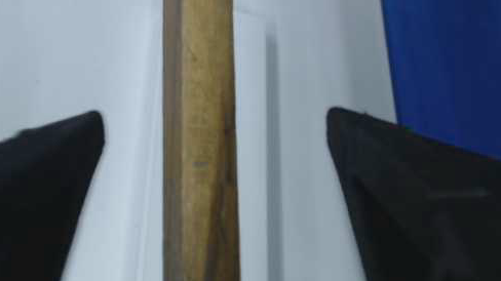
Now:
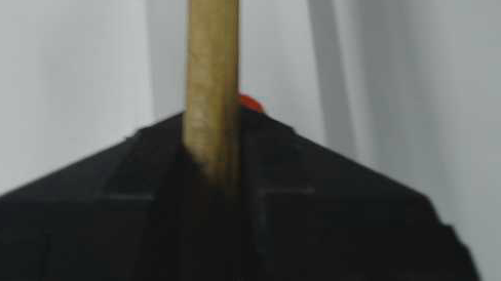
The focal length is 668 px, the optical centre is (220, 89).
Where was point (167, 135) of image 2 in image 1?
on the gripper
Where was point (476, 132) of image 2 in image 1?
out of view
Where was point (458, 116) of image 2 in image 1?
out of view
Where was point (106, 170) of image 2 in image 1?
on the gripper
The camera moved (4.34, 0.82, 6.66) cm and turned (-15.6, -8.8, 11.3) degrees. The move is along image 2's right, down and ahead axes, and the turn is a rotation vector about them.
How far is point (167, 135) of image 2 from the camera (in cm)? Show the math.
In image 1: it moves with the camera, so can't triangulate
Estimated depth ≈ 11.9 cm
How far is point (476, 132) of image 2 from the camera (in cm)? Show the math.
In image 1: out of view, so can't triangulate
Estimated depth ≈ 23.4 cm
